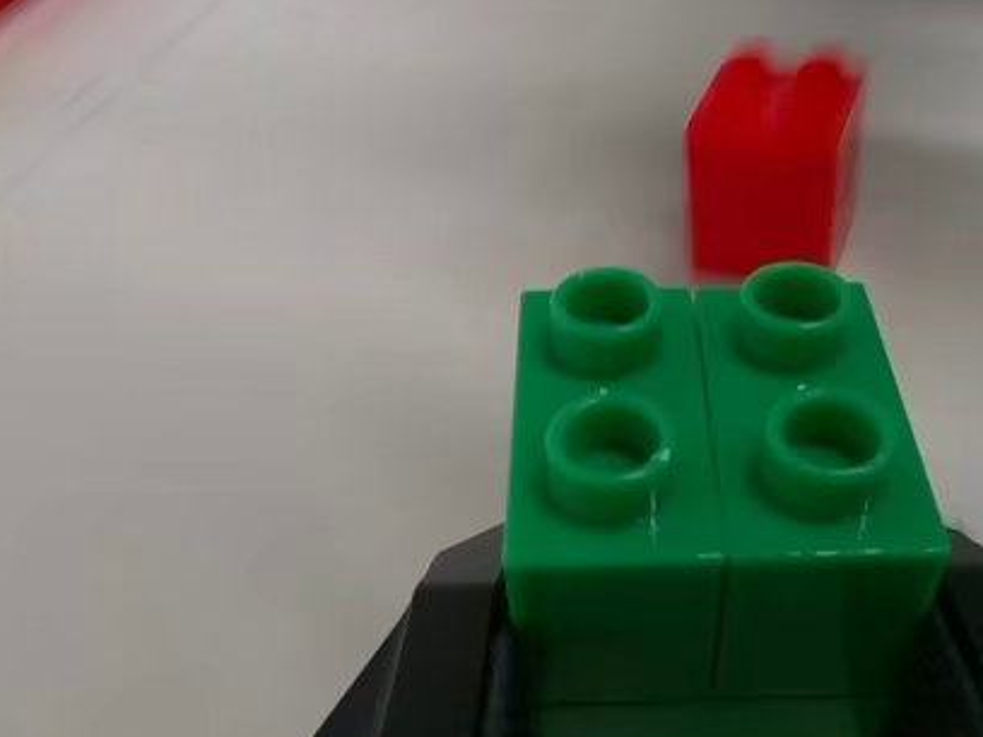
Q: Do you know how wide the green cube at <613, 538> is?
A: 1.6 cm.
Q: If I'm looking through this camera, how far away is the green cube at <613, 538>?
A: 7.1 cm.
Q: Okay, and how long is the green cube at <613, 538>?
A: 3.9 cm.
